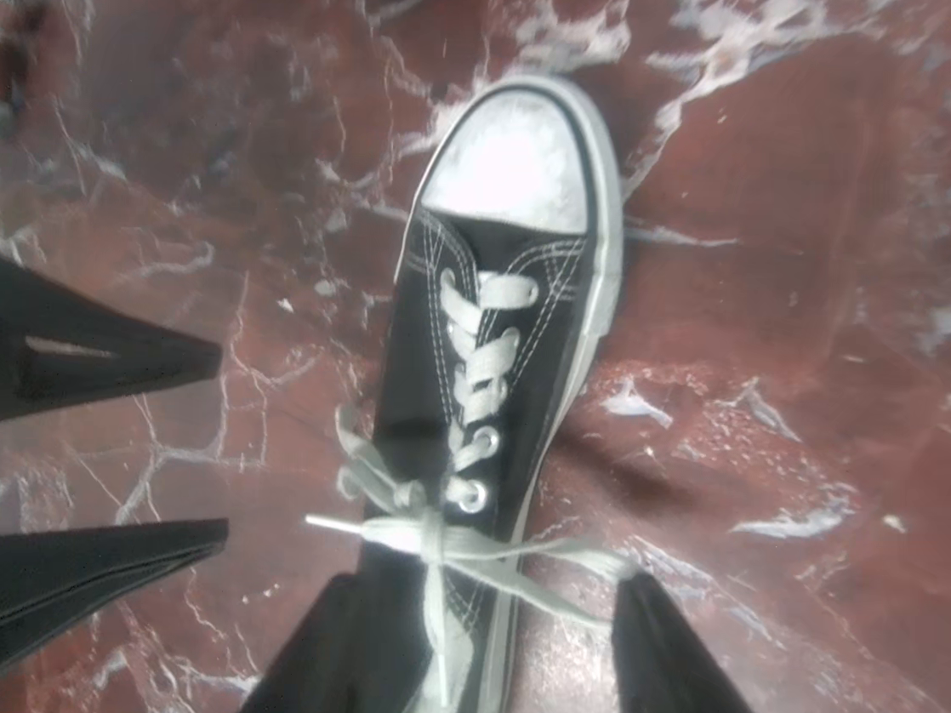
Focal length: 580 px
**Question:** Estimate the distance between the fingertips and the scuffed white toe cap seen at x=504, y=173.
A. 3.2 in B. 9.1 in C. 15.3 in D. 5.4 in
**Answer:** D.

